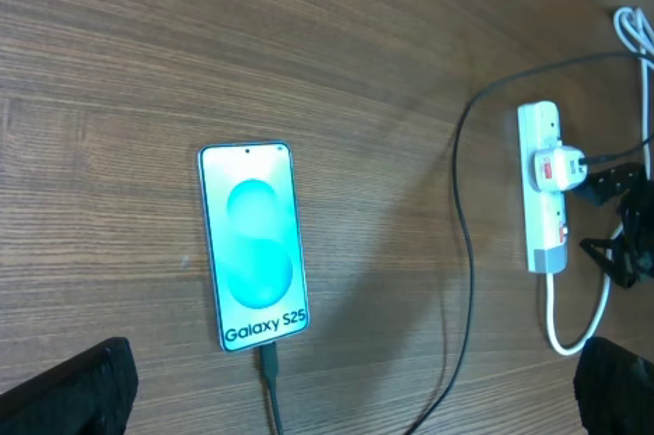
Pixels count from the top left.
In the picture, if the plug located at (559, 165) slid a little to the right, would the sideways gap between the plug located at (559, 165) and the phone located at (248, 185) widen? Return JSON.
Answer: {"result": "yes"}
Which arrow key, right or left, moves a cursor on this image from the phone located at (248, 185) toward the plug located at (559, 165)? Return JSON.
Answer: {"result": "right"}
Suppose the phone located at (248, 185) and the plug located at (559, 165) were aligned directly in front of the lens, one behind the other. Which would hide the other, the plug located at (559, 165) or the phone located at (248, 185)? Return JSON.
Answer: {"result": "the phone"}
